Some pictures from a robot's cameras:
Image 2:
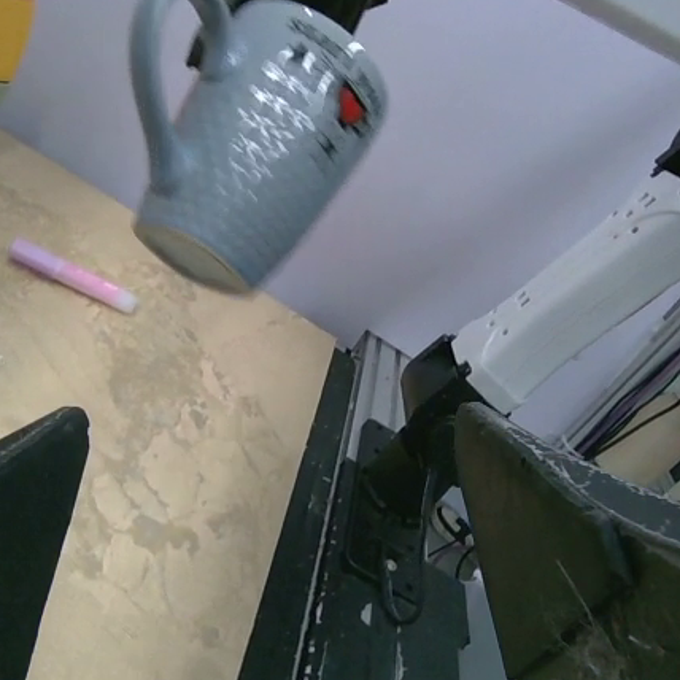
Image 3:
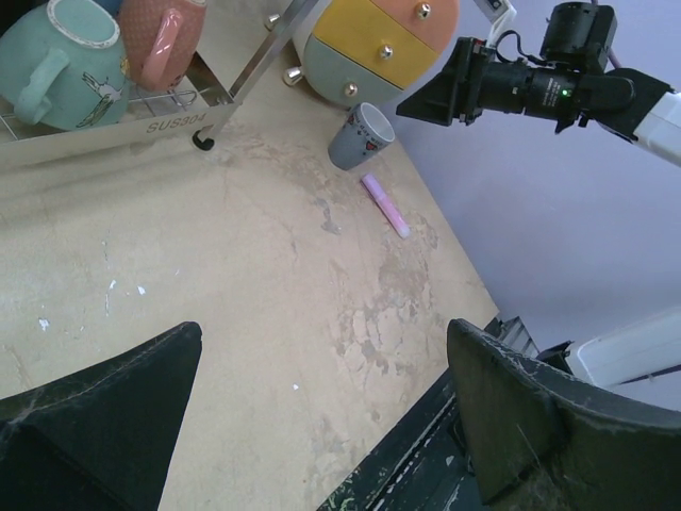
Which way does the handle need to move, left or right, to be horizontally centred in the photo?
right
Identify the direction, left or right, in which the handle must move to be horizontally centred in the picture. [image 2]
right
